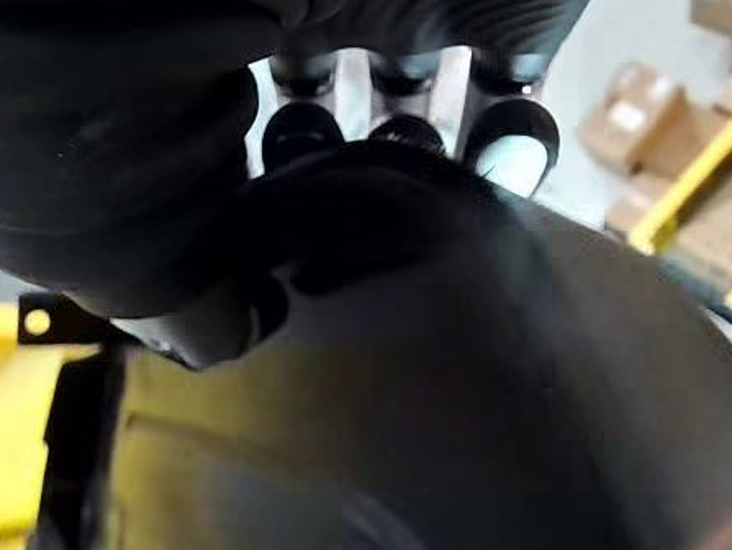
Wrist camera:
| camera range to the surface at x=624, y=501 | 6.4 cm |
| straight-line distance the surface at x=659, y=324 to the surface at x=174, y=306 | 8.0 cm |
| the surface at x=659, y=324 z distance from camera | 8.5 cm |
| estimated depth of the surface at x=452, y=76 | 14.6 cm |
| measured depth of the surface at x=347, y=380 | 8.9 cm |
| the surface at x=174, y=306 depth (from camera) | 7.9 cm |
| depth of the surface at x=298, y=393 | 9.4 cm |
